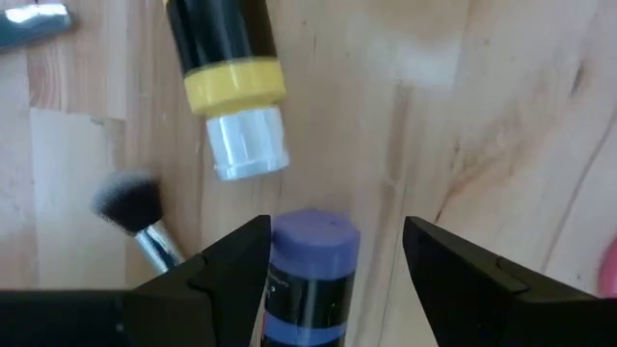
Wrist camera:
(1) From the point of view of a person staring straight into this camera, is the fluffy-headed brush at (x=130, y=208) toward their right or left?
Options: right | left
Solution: right
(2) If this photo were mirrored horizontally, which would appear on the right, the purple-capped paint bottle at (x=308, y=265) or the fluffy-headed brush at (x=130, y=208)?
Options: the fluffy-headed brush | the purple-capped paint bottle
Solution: the fluffy-headed brush
